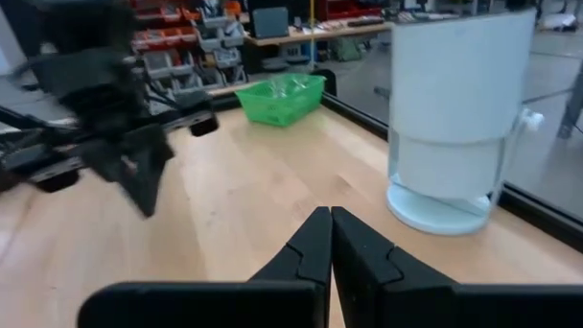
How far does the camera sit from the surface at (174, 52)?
About 2.089 metres

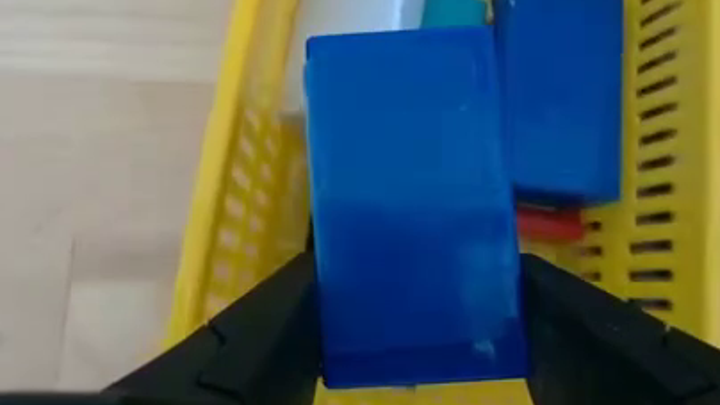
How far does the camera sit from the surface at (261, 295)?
About 0.087 metres

